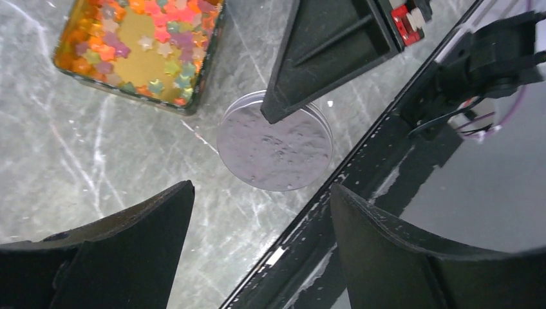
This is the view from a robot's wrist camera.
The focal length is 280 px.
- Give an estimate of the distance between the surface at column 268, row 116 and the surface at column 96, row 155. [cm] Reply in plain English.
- Straight-line distance, the surface at column 268, row 116 to the surface at column 96, row 155: 31.5 centimeters.
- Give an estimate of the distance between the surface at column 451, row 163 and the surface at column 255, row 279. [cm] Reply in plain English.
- Straight-line distance, the surface at column 451, row 163 to the surface at column 255, row 279: 36.2 centimeters.
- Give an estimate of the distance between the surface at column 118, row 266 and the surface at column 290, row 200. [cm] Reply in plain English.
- Straight-line distance, the surface at column 118, row 266 to the surface at column 290, row 200: 34.2 centimeters.
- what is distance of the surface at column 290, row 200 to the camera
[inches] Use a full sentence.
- The camera is separated from the surface at column 290, row 200 by 16.2 inches.
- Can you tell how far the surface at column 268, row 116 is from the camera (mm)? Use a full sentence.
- Looking through the camera, the surface at column 268, row 116 is about 171 millimeters away.
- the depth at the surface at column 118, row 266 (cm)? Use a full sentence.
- The camera is separated from the surface at column 118, row 266 by 7.8 centimeters.
